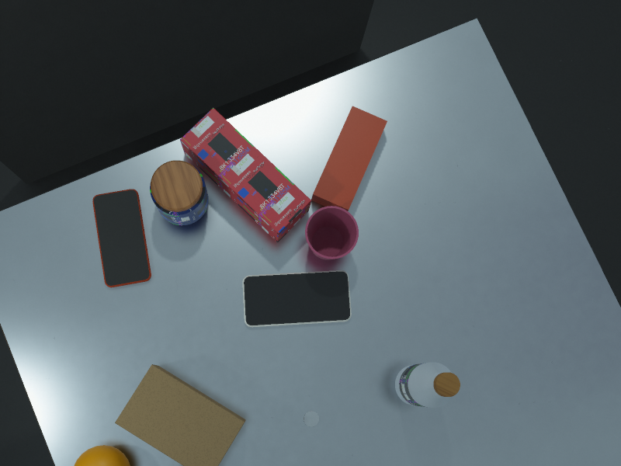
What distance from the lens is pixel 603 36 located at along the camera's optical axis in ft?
7.316

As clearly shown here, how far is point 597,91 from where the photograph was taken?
2202mm

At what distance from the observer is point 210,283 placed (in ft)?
4.229

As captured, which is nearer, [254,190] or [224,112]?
[254,190]

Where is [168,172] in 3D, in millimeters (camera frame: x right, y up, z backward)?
(-200, 86, -1208)

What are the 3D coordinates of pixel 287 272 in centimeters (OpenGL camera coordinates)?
(-3.5, -5.9, -129.8)

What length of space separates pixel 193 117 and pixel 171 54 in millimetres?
417

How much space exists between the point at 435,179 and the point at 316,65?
903 mm

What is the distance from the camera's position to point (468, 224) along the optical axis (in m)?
1.328

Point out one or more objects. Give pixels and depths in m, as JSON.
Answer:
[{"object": "bottle", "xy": [426, 384], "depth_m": 1.105}, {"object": "block", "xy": [348, 159], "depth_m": 1.292}]

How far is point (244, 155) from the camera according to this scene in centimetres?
124.6

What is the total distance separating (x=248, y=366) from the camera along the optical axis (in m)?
1.270

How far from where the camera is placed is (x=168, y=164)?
47.63 inches

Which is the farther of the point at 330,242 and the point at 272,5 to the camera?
the point at 272,5

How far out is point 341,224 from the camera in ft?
4.207

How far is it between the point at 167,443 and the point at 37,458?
36.77 inches

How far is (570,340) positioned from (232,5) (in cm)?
86.4

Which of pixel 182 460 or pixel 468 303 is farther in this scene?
pixel 468 303
